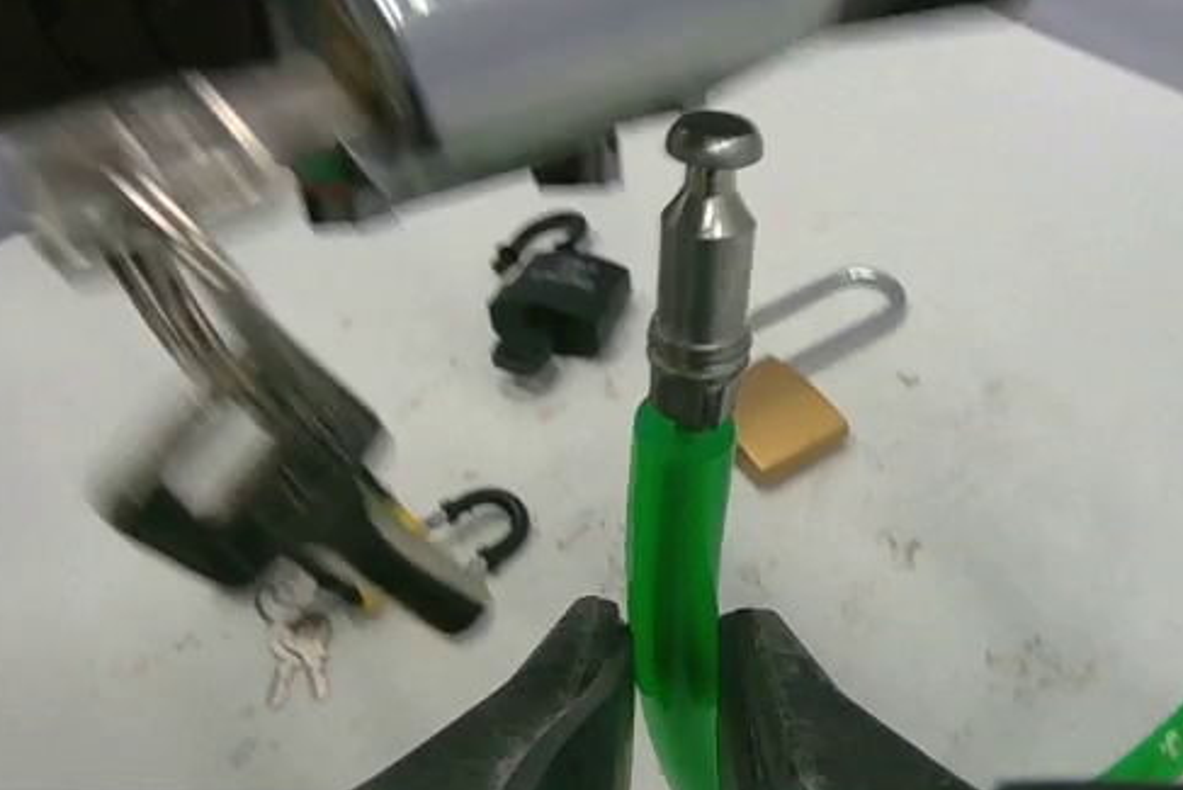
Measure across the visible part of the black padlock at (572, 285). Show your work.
Physical span ≈ 6.9 cm
Opposite edges: (490, 313), (626, 267)
Span in the image = sqrt((626 - 490)^2 + (313 - 267)^2) = 144 px
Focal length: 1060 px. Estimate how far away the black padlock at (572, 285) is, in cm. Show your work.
Distance = focal length * physical span / span in the image = 1060 * 6.9 / 144 = 50.8 cm
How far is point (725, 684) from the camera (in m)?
0.122
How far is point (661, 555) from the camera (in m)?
0.125
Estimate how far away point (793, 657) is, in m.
0.121
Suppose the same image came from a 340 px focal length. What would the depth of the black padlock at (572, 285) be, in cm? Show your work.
Distance = focal length * physical span / span in the image = 340 * 6.9 / 144 = 16.3 cm
